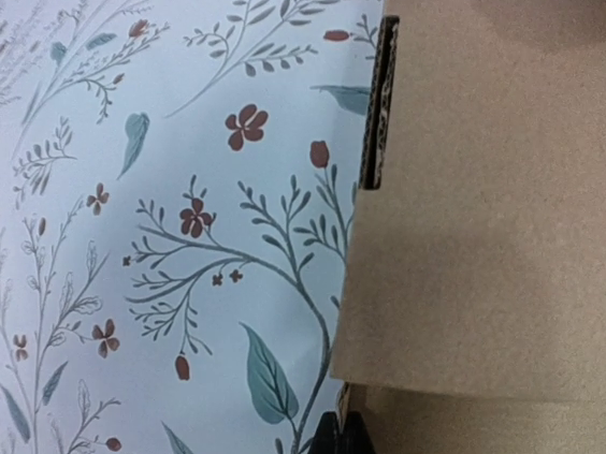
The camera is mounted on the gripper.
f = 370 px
The paper box at x=511, y=336 is located 5.3 centimetres from the end effector's fingertips.
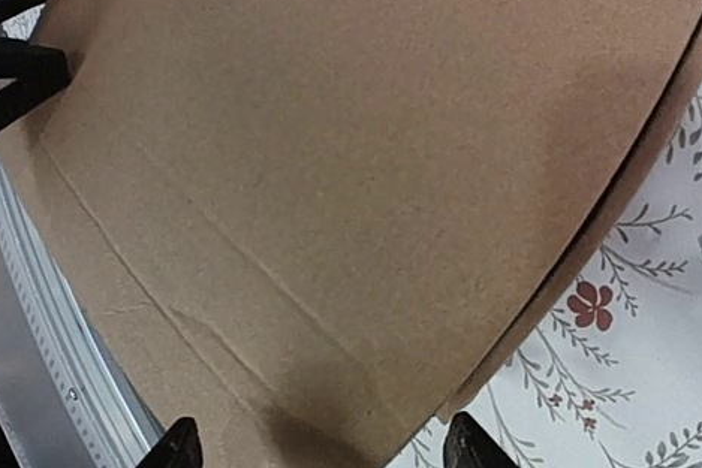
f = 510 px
The paper box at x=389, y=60 is located 7.4 centimetres from the end effector's fingertips.
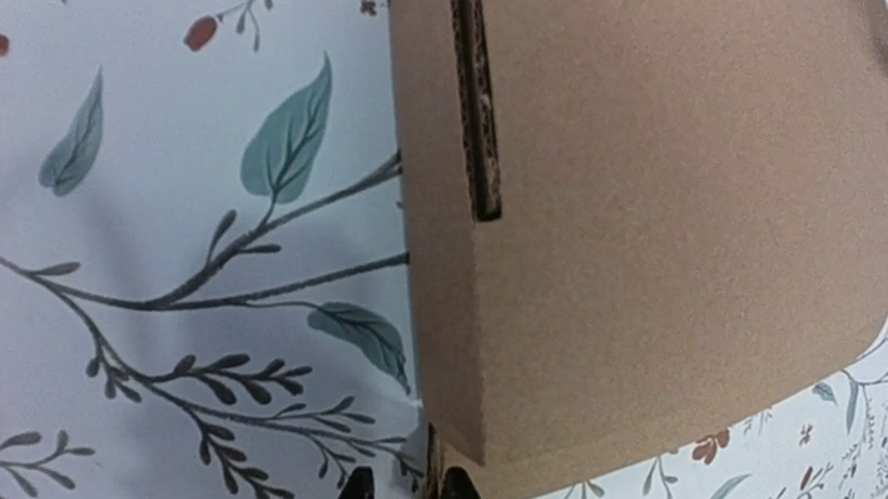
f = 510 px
The box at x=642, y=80 is located 9.1 centimetres from the end effector's fingertips.
